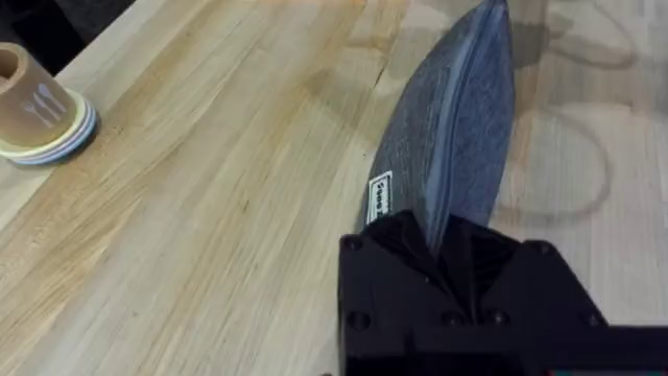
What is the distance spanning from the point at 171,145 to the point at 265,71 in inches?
4.51

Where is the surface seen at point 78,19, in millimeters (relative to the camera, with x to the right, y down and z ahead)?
(-1257, -859, 1893)

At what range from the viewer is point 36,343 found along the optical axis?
9.61 inches

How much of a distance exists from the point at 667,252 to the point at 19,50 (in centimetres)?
48.1

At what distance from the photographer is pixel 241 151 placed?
1.042ft

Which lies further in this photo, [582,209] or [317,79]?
[317,79]

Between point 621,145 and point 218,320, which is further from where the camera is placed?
point 621,145

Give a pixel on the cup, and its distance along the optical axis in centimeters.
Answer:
(41, 104), 29.5 centimeters

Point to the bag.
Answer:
(459, 135)

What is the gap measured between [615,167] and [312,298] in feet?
0.803

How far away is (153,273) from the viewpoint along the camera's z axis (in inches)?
10.41

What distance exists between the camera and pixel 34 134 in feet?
0.993

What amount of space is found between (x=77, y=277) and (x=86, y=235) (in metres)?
0.033

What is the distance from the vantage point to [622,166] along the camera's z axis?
0.934 ft

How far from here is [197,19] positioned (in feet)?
1.390

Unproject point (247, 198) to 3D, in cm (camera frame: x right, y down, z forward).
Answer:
(-6.4, 0.6, 29.2)

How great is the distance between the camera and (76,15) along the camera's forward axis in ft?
6.272

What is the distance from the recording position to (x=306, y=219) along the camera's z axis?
279 mm
